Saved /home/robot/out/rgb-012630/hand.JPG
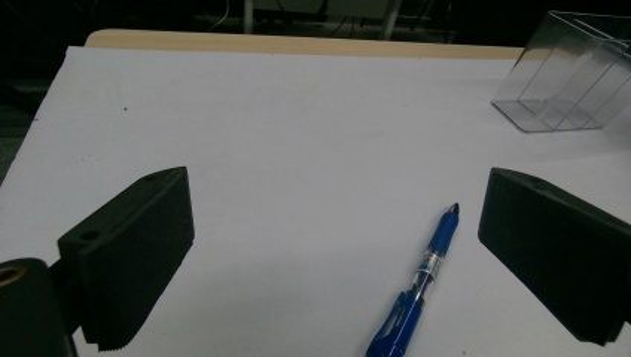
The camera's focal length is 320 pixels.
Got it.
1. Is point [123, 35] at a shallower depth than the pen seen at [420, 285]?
No.
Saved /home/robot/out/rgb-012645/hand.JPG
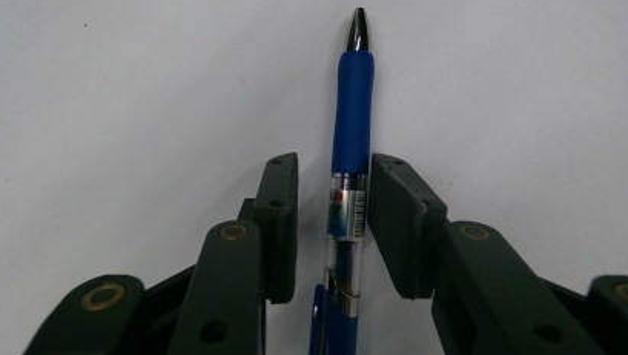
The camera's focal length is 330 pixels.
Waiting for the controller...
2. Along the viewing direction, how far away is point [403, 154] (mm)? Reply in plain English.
The camera is 110 mm from point [403, 154].
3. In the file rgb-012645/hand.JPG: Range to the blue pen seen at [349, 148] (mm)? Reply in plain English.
93 mm from the camera.
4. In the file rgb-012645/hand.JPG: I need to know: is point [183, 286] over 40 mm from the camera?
Yes.
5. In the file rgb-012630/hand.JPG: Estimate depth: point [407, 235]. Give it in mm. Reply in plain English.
It's about 217 mm away.
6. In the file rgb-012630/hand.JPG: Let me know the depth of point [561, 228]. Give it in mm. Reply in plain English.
Estimated at 73 mm.
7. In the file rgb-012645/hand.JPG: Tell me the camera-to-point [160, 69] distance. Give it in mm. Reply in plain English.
About 119 mm from the camera.
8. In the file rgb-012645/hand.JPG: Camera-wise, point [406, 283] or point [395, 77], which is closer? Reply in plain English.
Should be point [406, 283].
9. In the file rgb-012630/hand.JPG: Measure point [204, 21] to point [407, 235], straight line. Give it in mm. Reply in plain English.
That's roughly 1901 mm.
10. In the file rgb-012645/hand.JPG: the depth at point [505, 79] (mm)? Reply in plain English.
Roughly 109 mm from the viewpoint.
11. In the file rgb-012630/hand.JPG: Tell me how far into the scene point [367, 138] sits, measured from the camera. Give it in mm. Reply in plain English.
I'd say 287 mm.
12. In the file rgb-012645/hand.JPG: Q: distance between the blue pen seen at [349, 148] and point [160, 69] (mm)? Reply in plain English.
Roughly 77 mm in a straight line.
